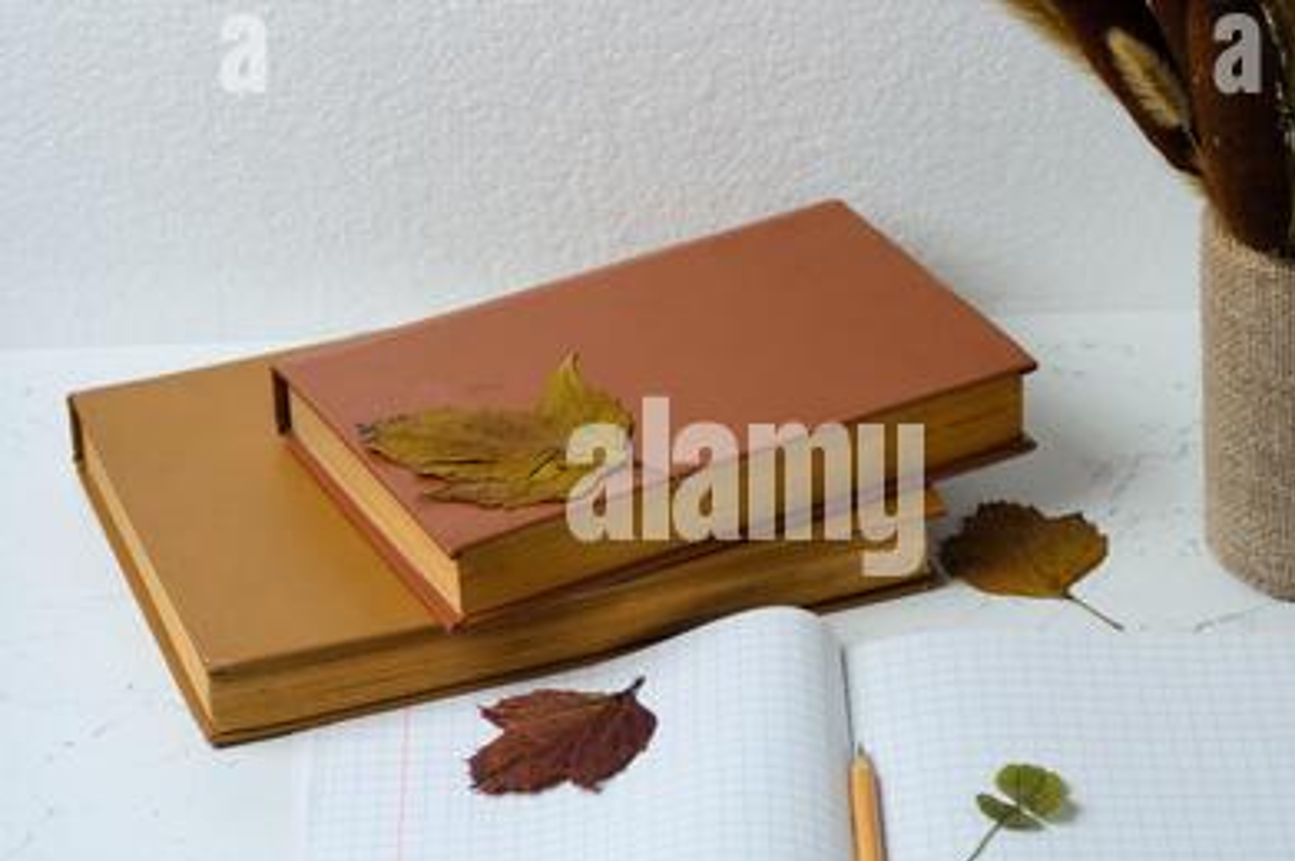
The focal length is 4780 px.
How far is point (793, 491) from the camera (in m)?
1.50
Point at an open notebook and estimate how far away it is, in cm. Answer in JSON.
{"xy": [938, 740], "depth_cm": 142.6}
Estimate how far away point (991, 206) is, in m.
1.67
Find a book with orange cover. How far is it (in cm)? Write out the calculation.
Position in the image: (329, 591)
Opposite edges: (104, 524), (925, 577)
Apparent size = sqrt((925 - 104)^2 + (577 - 524)^2) = 823 px
Actual size ≈ 25.8 cm
Depth = focal length * actual size / apparent size = 4780 * 25.8 / 823 = 149.8 cm
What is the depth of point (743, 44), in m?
1.63
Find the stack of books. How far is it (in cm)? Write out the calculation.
Position in the image: (515, 587)
Opposite edges: (130, 581), (1011, 342)
Apparent size = sqrt((1011 - 130)^2 + (581 - 342)^2) = 913 px
Actual size ≈ 29.1 cm
Depth = focal length * actual size / apparent size = 4780 * 29.1 / 913 = 152.4 cm
